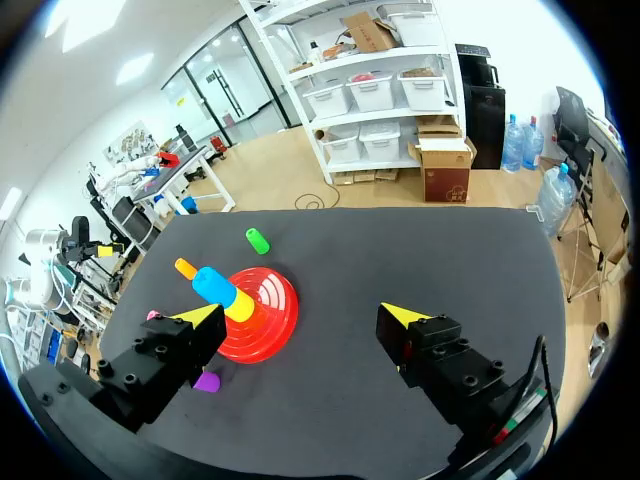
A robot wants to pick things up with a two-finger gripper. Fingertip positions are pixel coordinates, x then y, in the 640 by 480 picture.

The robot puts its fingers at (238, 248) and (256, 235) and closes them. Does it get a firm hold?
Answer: No

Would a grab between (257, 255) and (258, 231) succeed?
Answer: Yes

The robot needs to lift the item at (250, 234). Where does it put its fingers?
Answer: [[250, 250], [268, 235]]

